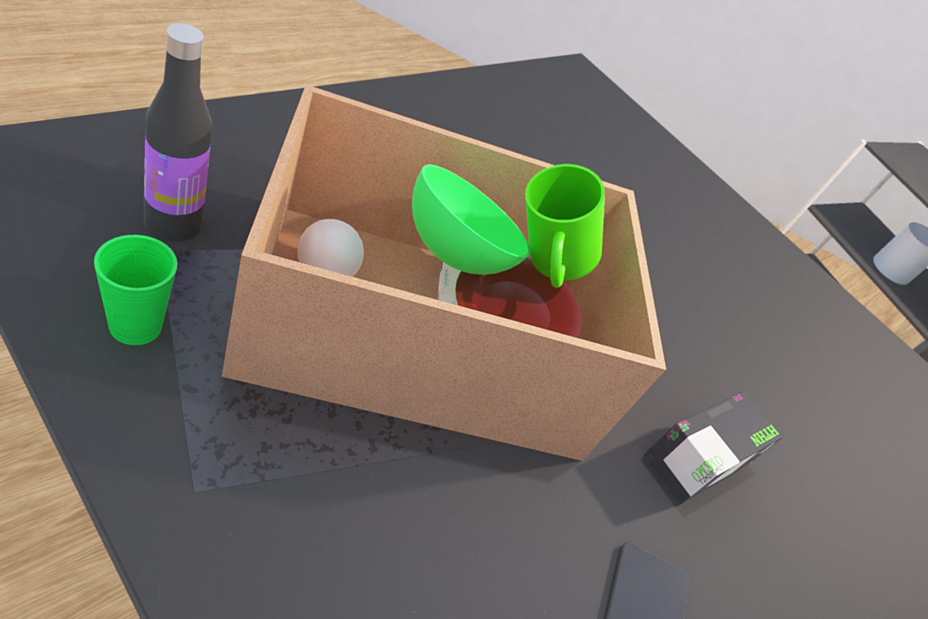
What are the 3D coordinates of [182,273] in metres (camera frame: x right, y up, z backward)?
(-0.294, 0.037, -0.751)

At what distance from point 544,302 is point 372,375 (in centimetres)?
21.9

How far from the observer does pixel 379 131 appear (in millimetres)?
773

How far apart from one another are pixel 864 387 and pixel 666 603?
21.05 inches

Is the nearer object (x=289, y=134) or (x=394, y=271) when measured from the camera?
(x=289, y=134)

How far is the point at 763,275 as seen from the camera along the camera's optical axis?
112.2cm

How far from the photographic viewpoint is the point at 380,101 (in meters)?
1.077

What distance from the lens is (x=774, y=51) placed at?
8.880 feet

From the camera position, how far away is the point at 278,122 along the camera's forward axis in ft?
3.164

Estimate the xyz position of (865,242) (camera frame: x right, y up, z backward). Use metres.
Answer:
(0.928, 0.155, -1.663)

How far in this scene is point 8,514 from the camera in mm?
1391

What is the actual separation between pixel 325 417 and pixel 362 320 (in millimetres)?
133

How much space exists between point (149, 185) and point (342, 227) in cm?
19.6

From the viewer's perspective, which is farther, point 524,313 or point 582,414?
point 524,313

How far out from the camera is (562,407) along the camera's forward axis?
70.0 centimetres

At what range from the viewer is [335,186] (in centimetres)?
83.1

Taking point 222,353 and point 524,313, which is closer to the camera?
point 222,353
